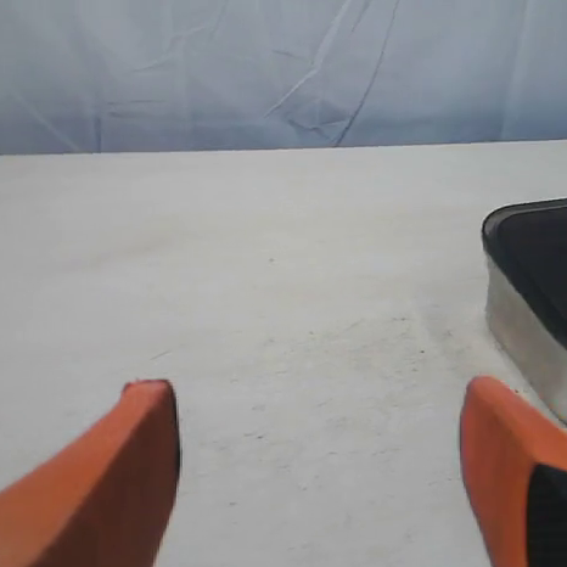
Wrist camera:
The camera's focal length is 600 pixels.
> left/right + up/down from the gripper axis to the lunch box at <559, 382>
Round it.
It's 5 inches right and 4 inches down.
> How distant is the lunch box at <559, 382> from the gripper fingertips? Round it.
10 inches away.
